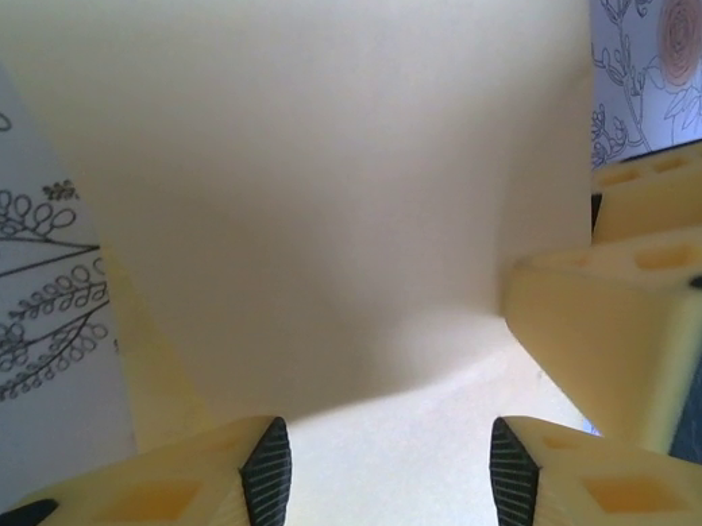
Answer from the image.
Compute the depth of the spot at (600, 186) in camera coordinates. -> 12.4 centimeters.
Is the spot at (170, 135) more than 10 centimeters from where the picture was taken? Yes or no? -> No.
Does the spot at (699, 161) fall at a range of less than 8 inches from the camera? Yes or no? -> Yes.
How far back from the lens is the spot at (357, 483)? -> About 11.2 centimeters.
